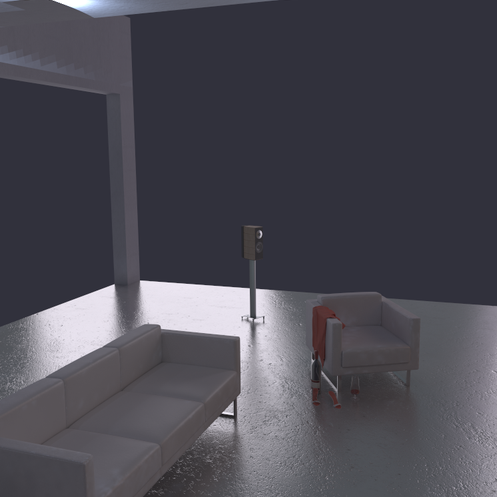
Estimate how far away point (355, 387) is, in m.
5.729
